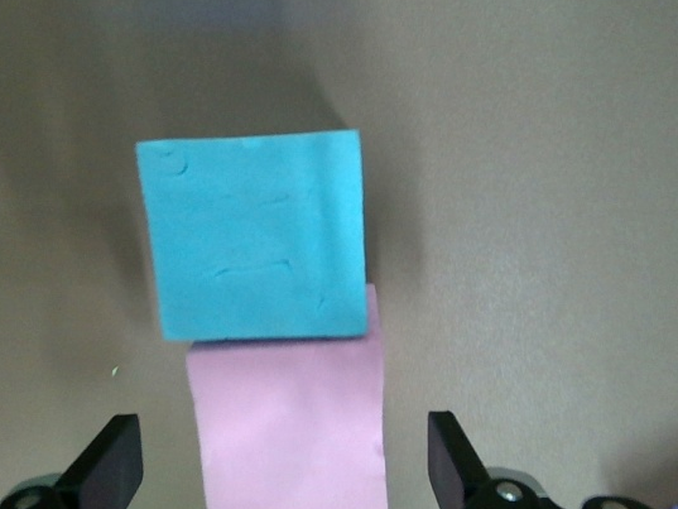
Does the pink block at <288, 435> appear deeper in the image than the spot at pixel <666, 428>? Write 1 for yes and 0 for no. 0
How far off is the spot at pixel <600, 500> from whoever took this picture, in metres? roughly 0.103 m
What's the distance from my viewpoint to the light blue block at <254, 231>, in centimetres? roughly 13.6 cm
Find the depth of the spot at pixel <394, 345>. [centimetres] roughly 20.5 cm
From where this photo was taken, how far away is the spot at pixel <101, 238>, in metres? roughly 0.197 m
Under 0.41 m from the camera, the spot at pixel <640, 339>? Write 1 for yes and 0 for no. 1
